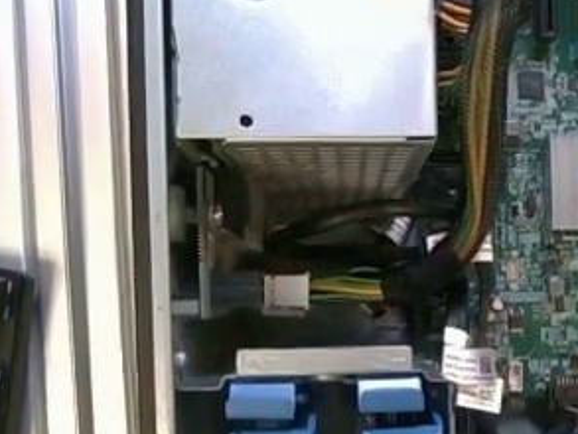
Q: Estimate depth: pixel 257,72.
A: 19.5 cm.
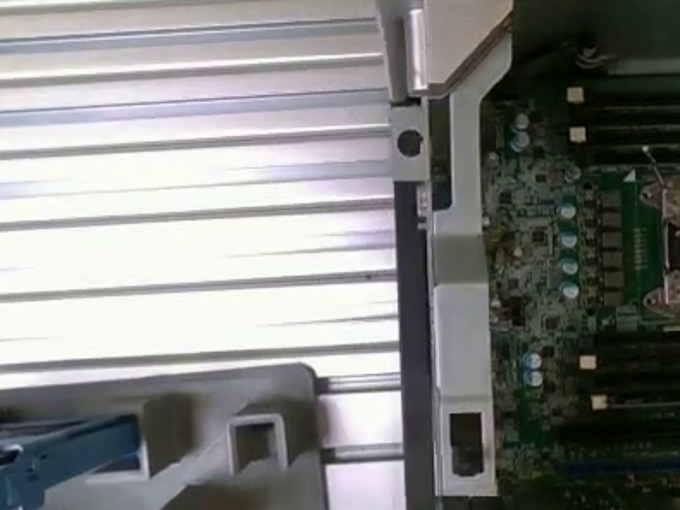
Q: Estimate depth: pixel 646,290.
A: 34.2 cm.
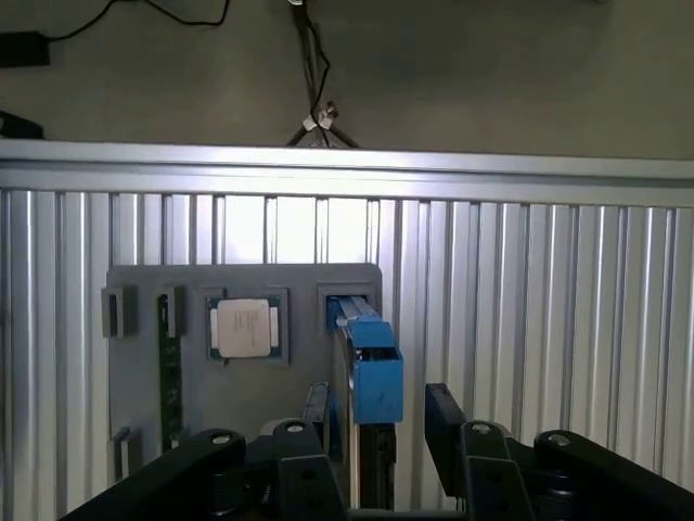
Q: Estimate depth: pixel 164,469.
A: 8.7 cm.
